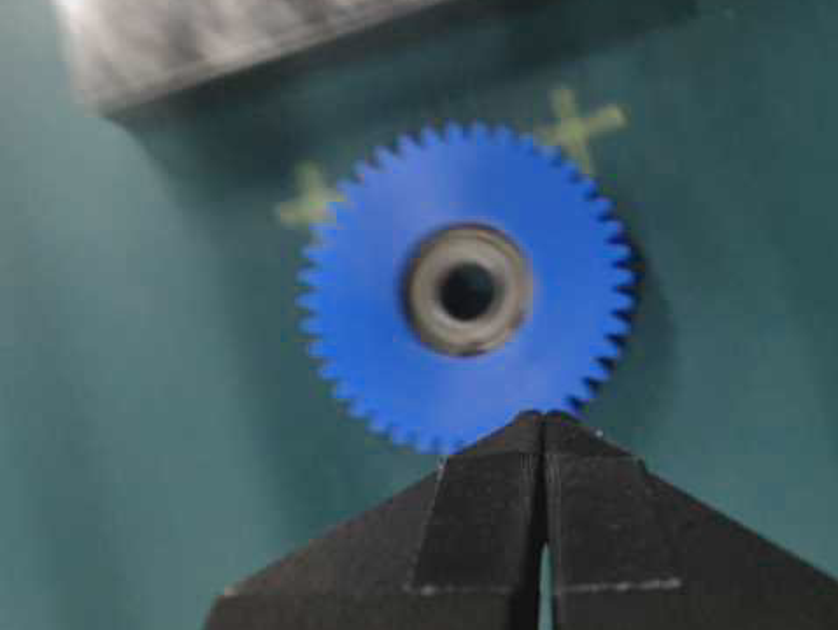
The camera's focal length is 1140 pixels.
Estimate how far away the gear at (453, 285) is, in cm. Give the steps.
True size ≈ 8.6 cm
Opposite edges: (305, 334), (625, 230)
Size in pixels = √((625 - 305)² + (334 - 230)²) = 336 px
Distance = focal length · true size / size in pixels = 1140 · 8.6 / 336 = 29.2 cm
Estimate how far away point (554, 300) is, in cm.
28.4
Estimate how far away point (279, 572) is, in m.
0.093
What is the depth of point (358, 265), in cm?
28.9
